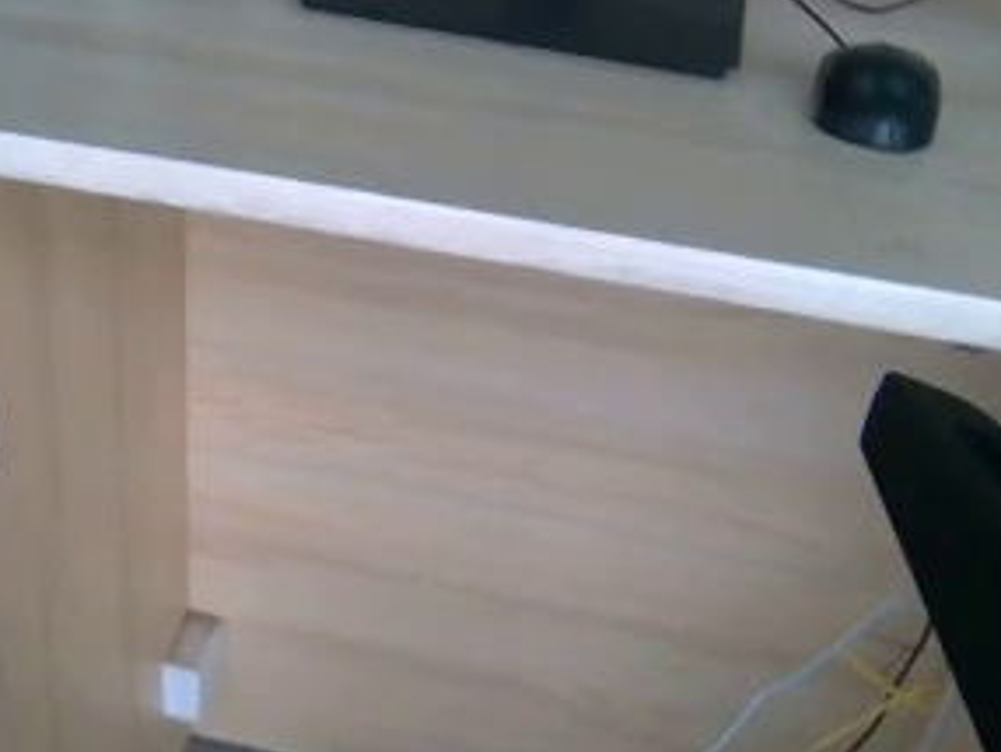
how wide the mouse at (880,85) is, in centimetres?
5.3
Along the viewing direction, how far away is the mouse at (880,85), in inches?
20.1
